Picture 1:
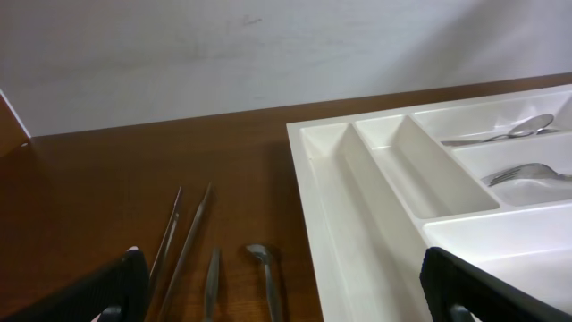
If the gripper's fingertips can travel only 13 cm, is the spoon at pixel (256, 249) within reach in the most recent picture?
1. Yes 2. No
2
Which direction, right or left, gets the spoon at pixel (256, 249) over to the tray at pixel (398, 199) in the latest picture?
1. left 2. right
2
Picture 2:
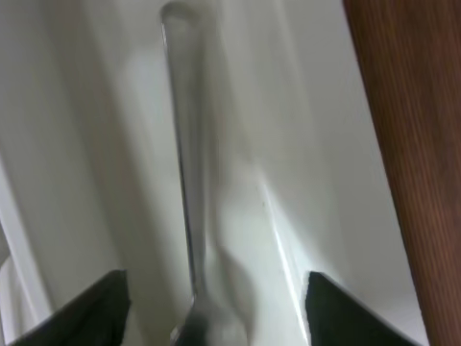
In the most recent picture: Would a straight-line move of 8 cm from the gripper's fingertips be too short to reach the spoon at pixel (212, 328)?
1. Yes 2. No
2
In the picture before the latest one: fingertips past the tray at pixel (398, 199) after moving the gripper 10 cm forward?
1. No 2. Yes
1
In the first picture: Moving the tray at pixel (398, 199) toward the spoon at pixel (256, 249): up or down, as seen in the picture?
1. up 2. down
2
